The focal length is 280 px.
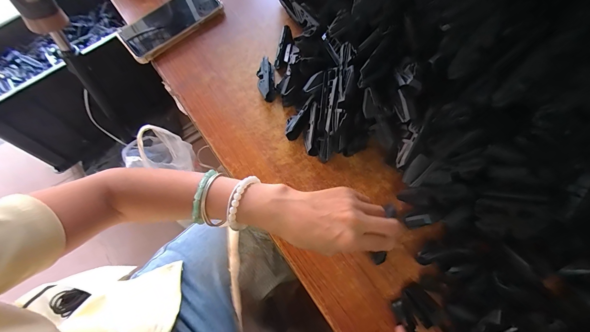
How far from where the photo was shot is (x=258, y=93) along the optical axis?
421 mm

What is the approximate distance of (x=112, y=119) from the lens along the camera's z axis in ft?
3.148

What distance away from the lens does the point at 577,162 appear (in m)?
0.289

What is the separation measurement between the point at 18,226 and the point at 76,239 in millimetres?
51

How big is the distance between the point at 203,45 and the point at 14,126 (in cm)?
75.9

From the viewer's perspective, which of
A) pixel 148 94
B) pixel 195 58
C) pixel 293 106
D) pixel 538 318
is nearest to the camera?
pixel 538 318

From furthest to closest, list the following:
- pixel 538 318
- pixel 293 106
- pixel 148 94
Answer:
1. pixel 148 94
2. pixel 293 106
3. pixel 538 318

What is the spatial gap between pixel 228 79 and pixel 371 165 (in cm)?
24.8

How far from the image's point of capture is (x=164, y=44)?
0.457 metres

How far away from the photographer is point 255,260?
453 millimetres

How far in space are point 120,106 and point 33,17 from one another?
423 mm

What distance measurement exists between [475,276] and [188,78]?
459 mm

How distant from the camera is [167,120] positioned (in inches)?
41.87

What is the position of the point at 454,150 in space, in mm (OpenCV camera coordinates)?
(167, -16, 295)

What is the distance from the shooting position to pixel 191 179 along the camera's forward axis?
0.317m

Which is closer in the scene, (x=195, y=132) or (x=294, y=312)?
(x=294, y=312)

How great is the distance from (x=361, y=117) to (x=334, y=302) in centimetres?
21.4

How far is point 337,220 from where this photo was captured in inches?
10.60

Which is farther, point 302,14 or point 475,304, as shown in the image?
point 302,14

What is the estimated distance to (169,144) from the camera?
2.352 ft

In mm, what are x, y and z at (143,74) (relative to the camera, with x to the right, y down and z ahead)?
(-484, -293, 900)

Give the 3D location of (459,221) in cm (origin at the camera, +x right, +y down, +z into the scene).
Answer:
(17.5, 5.9, 30.1)

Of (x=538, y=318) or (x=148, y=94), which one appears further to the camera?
(x=148, y=94)
